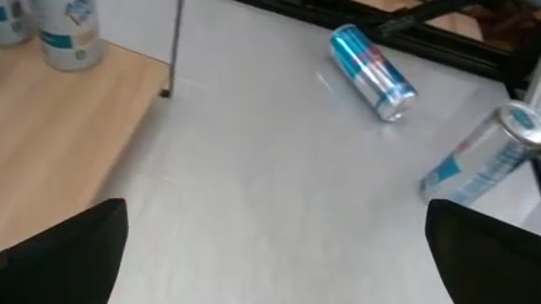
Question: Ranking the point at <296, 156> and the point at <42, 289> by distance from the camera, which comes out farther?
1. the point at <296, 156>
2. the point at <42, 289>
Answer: 1.

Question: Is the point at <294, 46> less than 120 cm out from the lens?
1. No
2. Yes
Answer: 2.

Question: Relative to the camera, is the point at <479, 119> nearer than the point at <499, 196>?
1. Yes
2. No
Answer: 2.

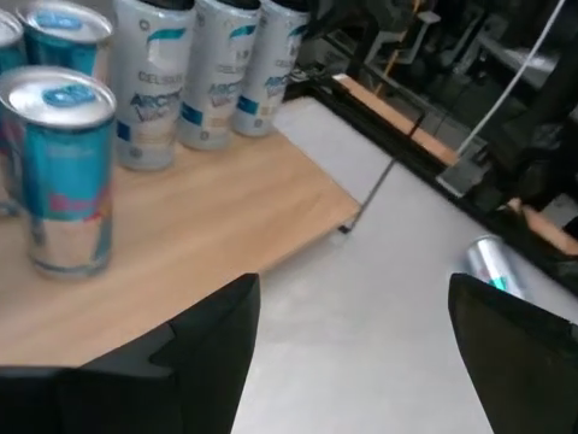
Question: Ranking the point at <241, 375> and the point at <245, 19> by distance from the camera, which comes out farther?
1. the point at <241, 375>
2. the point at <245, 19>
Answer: 2.

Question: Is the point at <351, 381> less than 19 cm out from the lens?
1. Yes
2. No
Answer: 2.

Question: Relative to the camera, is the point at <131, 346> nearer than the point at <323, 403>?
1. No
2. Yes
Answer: 2.

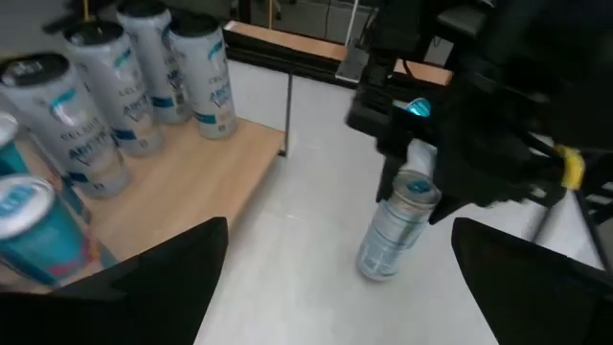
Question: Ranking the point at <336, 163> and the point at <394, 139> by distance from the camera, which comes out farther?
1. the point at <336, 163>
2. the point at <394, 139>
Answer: 1.

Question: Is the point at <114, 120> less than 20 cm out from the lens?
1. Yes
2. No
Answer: 2.

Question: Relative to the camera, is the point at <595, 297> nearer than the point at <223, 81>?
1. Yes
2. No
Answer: 1.

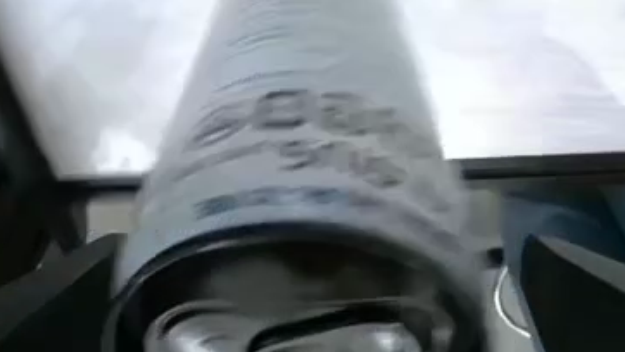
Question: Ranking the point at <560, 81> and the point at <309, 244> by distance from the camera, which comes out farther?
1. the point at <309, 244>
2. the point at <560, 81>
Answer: 2.

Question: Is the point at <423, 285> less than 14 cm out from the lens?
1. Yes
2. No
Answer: 1.

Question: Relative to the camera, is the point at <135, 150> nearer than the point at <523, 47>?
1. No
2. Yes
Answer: 1.

